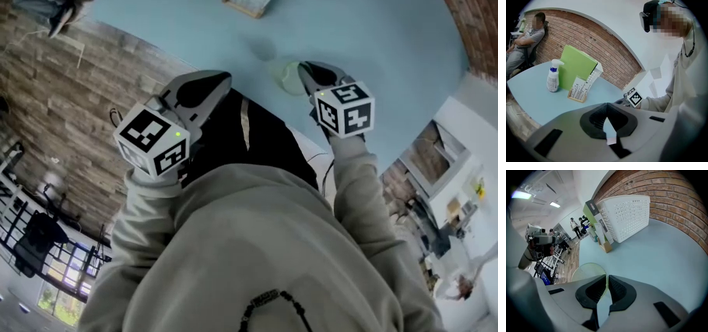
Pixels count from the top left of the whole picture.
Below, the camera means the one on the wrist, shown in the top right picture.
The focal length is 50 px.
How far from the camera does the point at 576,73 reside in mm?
204

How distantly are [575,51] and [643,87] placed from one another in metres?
1.26

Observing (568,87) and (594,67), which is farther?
(568,87)

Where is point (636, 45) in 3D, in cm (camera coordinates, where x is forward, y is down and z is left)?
(57.8, -53.3, -46.5)

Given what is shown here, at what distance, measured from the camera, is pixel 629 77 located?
992mm

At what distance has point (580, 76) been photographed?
8.61 inches

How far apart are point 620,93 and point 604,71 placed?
49.3 cm

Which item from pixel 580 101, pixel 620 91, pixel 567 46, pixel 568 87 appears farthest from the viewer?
pixel 620 91

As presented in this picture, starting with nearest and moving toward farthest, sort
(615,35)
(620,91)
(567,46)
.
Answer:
1. (567,46)
2. (615,35)
3. (620,91)

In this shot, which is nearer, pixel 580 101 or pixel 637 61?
pixel 580 101

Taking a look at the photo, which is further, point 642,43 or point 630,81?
point 630,81

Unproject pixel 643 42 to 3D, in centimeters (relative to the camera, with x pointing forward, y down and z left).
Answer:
(54.8, -63.5, -59.9)

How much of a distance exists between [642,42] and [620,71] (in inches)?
25.76

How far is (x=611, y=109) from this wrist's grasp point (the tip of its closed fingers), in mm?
23

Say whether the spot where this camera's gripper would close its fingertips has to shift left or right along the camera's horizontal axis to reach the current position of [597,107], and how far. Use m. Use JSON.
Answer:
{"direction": "left", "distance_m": 0.026}

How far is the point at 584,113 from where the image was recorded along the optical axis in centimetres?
5.5

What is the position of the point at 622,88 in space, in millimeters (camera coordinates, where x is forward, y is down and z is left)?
(1103, 198, -366)

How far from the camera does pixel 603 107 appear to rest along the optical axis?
0.09 metres

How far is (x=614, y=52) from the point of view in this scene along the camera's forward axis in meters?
0.71

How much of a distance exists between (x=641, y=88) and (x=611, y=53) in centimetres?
94.8

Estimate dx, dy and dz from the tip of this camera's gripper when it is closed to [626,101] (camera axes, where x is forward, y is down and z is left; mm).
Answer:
(126, 65, -96)

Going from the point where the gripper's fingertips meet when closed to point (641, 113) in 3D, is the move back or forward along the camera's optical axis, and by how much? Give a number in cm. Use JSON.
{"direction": "back", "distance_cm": 5.9}

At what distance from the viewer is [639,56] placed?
667 millimetres

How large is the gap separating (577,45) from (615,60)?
66.2 centimetres

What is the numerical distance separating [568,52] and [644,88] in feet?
4.42

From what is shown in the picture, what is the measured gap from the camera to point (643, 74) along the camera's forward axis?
33.49 inches

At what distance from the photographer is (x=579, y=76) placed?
0.703ft
